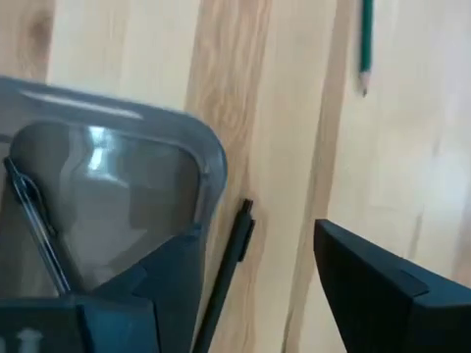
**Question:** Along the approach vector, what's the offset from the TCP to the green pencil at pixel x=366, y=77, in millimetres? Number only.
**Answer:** 136

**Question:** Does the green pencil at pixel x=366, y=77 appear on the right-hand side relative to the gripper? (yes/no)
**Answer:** yes

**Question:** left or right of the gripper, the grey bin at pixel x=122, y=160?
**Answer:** left

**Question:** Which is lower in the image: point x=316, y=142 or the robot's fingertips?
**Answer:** the robot's fingertips

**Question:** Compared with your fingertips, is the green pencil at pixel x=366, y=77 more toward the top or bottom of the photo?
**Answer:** top

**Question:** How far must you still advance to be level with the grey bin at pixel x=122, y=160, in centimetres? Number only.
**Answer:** 10.2

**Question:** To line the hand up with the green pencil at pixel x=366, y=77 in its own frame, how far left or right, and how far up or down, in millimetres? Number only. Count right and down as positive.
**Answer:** 86, -48

